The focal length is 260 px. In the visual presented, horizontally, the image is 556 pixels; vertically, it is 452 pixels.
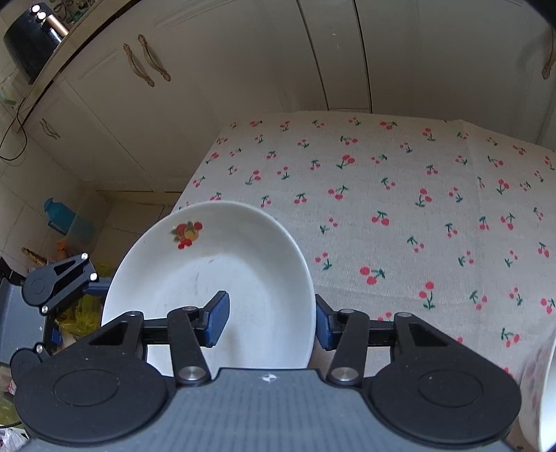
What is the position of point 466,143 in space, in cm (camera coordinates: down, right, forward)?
(-8.8, 18.3, 17.7)

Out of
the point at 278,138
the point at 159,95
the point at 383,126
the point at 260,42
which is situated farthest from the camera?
the point at 159,95

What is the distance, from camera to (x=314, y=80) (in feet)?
1.337

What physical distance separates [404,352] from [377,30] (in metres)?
0.428

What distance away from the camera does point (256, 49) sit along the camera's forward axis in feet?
1.238

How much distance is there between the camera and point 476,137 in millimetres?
174

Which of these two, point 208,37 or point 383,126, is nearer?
point 383,126

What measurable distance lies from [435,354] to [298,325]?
78mm

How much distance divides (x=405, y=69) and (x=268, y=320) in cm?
42.8

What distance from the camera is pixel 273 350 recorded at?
14.8 cm

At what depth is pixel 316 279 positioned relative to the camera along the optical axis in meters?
0.174

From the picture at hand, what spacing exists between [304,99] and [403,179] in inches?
13.90

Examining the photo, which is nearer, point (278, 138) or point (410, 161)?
point (410, 161)

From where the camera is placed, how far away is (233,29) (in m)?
0.343

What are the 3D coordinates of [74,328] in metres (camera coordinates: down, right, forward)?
(0.373, -0.803, 0.796)

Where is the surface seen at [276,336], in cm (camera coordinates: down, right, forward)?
(6.1, 0.4, 15.3)

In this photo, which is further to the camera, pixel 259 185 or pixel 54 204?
pixel 54 204

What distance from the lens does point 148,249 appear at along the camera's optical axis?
0.211m

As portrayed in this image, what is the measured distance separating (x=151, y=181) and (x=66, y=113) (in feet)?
1.595

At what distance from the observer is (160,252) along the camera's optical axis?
0.700ft

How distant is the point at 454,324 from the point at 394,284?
5.0 centimetres

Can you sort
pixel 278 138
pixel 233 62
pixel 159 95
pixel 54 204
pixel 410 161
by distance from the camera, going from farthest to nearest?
pixel 54 204
pixel 159 95
pixel 233 62
pixel 278 138
pixel 410 161

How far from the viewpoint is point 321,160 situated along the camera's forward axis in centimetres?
22.4
